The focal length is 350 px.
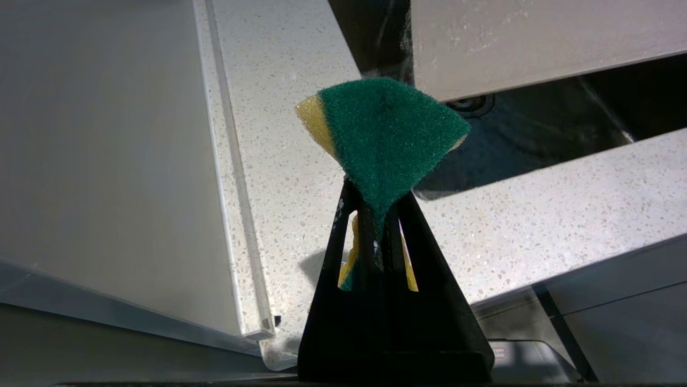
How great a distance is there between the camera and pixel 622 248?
0.305 m

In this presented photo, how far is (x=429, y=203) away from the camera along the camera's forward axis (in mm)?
332

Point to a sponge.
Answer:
(387,129)
